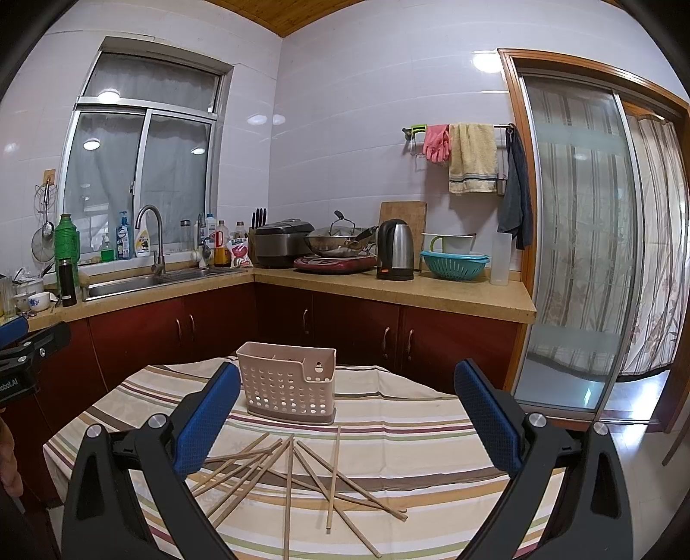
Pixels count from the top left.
Along the camera's viewing axis, the spot at pixel x=330, y=352 is 49.7cm out.
The camera's distance to the chopsticks at x=293, y=474 comes out to 34.3cm.
From where the picture was taken, the spot at pixel x=323, y=249 is about 118.8cm away.
The camera sees the spot at pixel x=393, y=205 at a depth of 133.5cm.
Relative to the camera, the spot at pixel x=403, y=491 sits at a depth of 30.6cm.
